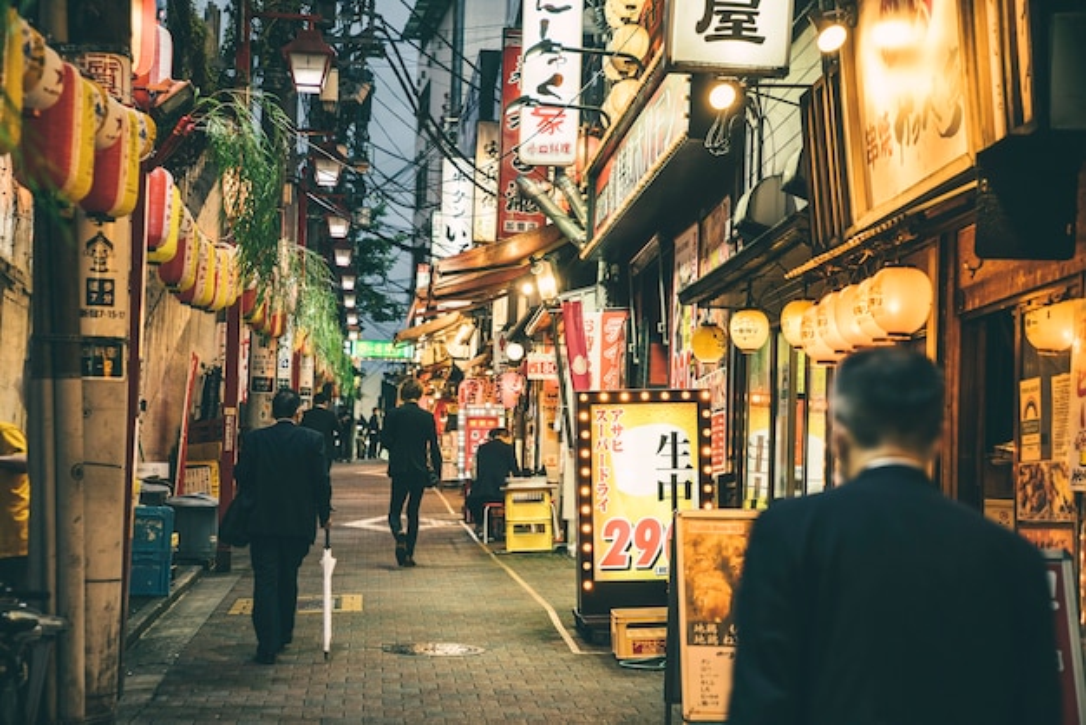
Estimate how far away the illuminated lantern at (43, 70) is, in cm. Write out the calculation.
Edge pixels: (32, 28), (32, 110)
Physical size ~ 36.8 cm
Apparent size = 110 - 28 = 82 px
Focal length ~ 1420 px
Depth = focal length * physical size / apparent size = 1420 * 36.8 / 82 = 637.3 cm
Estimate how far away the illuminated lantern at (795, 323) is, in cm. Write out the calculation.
Edge pixels: (803, 298), (791, 346)
Physical size ~ 42.0 cm
Apparent size = sqrt((803 - 791)**2 + (346 - 298)**2) = 49 px
Depth = focal length * physical size / apparent size = 1420 * 42.0 / 49 = 1217.1 cm
